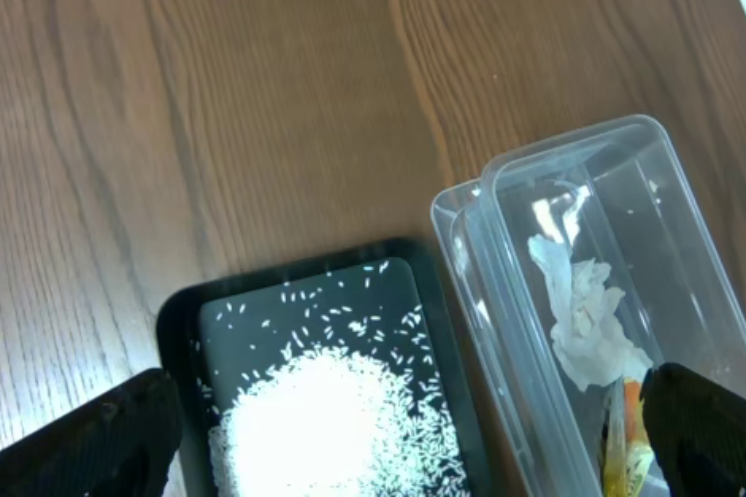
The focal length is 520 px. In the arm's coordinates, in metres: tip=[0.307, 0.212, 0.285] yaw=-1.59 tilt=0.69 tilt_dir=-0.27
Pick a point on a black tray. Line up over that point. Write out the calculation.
Black tray: pixel (184, 332)
Going straight down, the gripper lands at: (323, 337)
Error right in the image ≈ -0.097 m
Error up in the image ≈ 0.002 m
Image right, in the arm's axes = (cos(yaw), sin(yaw)) = (cos(-1.59), sin(-1.59)) = (-0.019, -1.000)
Image up, in the arm's axes = (-sin(yaw), cos(yaw)) = (1.000, -0.019)
Move = error right · image right + error up · image up = -0.097 · (-0.019, -1.000) + 0.002 · (1.000, -0.019) = (0.004, 0.097) m
New position = tip + move = (0.307, 0.212) + (0.004, 0.097) = (0.311, 0.309) m
Distance to move = √(0.004² + 0.097²) = 0.097 m
Lined up already (within 0.02 m)? 0.097 ≥ 0.02, so no
